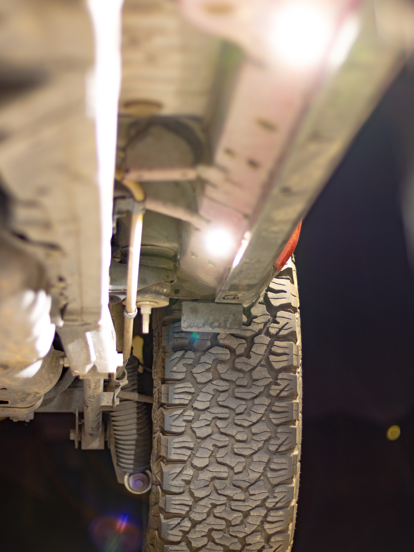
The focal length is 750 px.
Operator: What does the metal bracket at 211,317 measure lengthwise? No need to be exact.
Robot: ~0.1 meters
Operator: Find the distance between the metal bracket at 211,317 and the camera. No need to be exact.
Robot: ~1.2 meters
